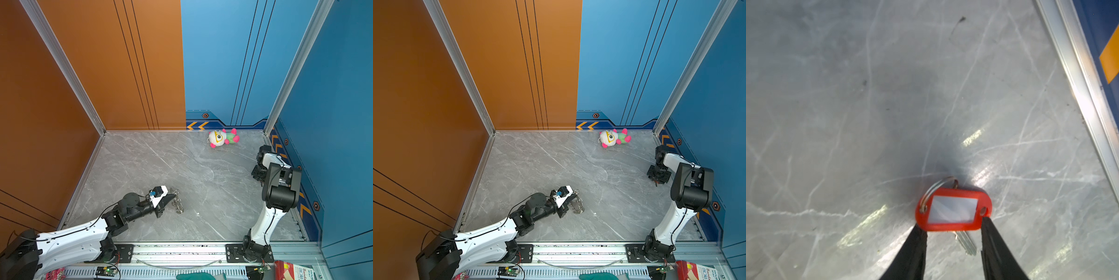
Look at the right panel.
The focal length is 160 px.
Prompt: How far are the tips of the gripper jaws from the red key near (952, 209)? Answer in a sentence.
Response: Right now, the red key near (952, 209) is 1.3 centimeters from the gripper tips.

